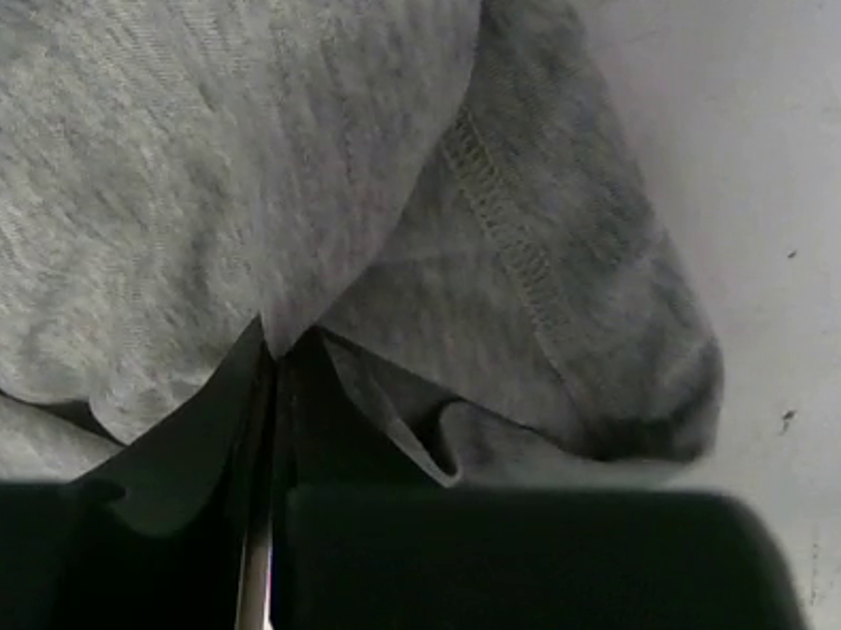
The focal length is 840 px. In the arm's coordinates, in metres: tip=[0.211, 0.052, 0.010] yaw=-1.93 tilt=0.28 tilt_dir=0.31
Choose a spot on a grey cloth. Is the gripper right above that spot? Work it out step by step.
Grey cloth: pixel (71, 50)
Spot straight below the gripper: (284, 337)
Offset right in the image ≈ -0.029 m
Offset up in the image ≈ 0.054 m
Image right, in the arm's axes = (cos(yaw), sin(yaw)) = (cos(-1.93), sin(-1.93)) = (-0.352, -0.936)
Image up, in the arm's axes = (-sin(yaw), cos(yaw)) = (0.936, -0.352)
Move = offset right × image right + offset up × image up = -0.029 × (-0.352, -0.936) + 0.054 × (0.936, -0.352) = (0.061, 0.008) m
New position = tip + move = (0.211, 0.052) + (0.061, 0.008) = (0.272, 0.060) m
Distance to move = √(0.061² + 0.008²) = 0.062 m
Lined up (within 0.02 m)? 0.062 ≥ 0.02, so no
